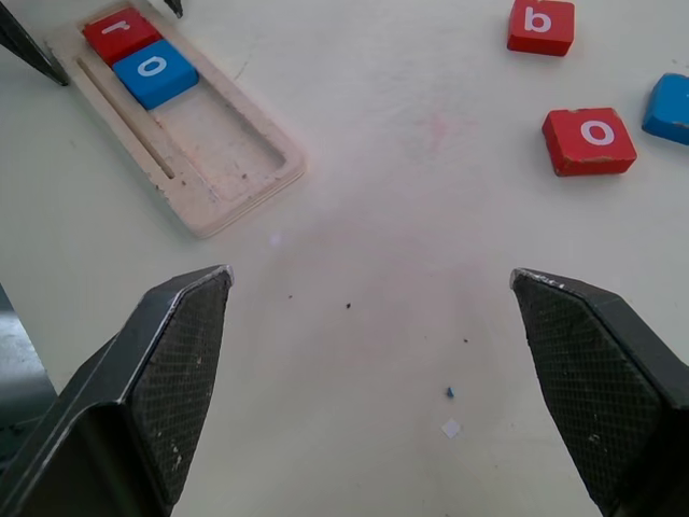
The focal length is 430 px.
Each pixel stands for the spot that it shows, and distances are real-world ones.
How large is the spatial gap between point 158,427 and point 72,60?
0.25 m

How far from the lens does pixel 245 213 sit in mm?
184

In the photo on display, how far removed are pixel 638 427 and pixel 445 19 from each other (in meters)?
0.23

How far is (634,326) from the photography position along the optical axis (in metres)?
0.07

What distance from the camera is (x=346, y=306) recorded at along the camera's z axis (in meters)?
0.16

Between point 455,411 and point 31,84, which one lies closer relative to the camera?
point 455,411

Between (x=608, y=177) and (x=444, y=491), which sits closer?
(x=444, y=491)

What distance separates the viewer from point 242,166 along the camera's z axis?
0.635 feet

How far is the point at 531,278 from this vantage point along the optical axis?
0.09 m

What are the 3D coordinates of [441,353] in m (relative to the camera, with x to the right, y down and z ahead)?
(0.036, 0.033, 0.148)

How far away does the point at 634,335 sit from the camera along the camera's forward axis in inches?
2.59

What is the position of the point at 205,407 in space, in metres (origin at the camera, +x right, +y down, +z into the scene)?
(-0.026, 0.029, 0.082)

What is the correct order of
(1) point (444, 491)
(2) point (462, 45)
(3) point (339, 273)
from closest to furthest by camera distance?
(1) point (444, 491)
(3) point (339, 273)
(2) point (462, 45)

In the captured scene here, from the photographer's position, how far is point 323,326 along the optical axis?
157 mm

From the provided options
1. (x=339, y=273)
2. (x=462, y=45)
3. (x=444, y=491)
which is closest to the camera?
(x=444, y=491)

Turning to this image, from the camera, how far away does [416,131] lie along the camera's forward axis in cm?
19.9

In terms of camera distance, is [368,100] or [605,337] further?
[368,100]

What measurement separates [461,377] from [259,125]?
0.476 ft

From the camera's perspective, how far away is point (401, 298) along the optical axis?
0.16 metres

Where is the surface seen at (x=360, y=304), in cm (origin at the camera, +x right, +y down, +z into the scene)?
(0.8, 1.7, 16.0)

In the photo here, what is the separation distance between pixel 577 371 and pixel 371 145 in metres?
0.14

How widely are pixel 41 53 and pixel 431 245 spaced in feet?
0.72

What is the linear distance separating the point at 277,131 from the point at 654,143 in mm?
169
